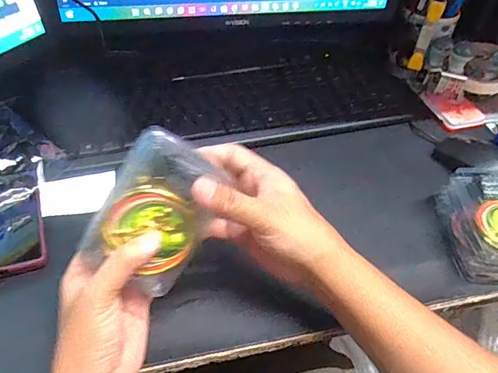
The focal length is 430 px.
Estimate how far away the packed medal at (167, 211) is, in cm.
30.9
